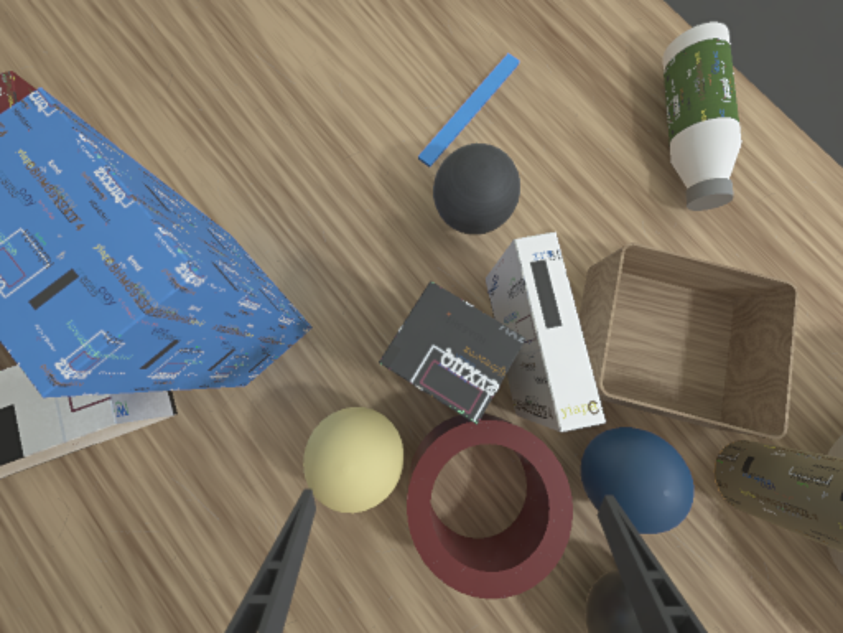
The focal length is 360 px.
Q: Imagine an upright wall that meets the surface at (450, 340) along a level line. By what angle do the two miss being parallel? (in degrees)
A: 90 degrees
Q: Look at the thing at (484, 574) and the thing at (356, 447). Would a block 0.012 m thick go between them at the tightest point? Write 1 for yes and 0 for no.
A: 0
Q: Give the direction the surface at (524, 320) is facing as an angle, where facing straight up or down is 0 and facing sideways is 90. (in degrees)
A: 90 degrees
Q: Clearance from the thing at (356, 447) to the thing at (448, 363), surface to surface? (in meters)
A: 0.030 m
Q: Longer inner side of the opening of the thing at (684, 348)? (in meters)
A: 0.122 m
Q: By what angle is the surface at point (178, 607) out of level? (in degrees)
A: 0 degrees
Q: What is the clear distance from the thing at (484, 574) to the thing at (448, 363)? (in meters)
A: 0.005 m
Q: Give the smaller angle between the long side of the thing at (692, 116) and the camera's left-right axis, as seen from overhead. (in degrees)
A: 88 degrees
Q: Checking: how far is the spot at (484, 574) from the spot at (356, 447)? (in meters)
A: 0.112 m
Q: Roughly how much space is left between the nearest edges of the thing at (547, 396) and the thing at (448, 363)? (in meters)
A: 0.008 m
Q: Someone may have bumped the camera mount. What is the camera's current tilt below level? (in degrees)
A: 81 degrees
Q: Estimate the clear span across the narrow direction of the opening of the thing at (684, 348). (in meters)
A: 0.106 m
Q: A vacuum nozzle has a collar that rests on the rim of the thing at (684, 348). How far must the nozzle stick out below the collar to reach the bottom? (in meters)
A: 0.050 m
